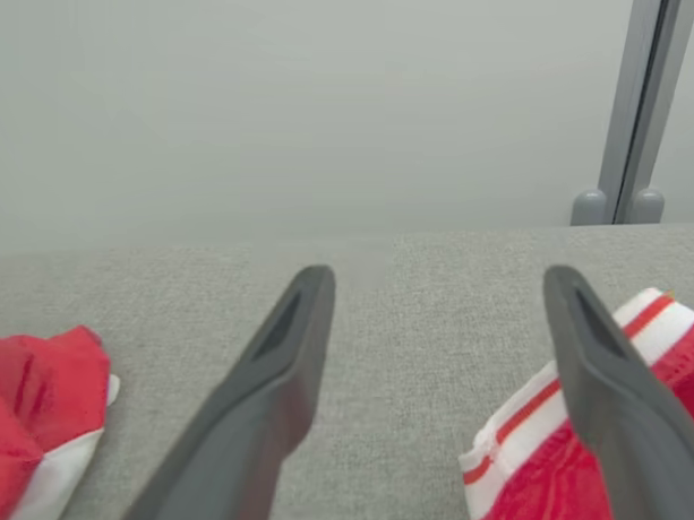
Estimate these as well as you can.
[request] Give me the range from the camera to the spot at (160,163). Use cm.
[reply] 63.9 cm.
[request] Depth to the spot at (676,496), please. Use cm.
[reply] 5.7 cm.
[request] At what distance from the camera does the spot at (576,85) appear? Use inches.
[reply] 21.3 in.
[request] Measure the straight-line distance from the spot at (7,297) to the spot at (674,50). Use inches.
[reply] 23.4 in.
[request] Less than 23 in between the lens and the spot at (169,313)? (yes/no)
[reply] Yes.
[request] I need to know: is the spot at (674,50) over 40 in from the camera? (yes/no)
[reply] No.
